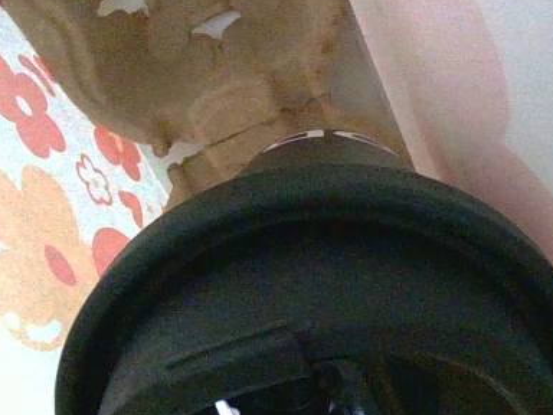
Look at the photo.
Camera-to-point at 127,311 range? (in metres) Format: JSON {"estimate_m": 0.08}
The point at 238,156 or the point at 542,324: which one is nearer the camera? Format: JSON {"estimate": "point at 542,324"}
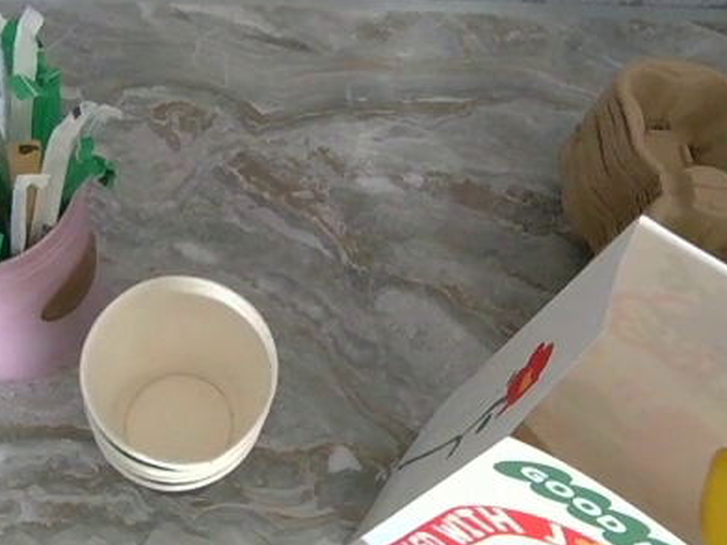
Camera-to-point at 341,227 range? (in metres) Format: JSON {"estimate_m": 0.56}
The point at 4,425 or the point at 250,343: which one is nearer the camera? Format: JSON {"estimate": "point at 250,343"}
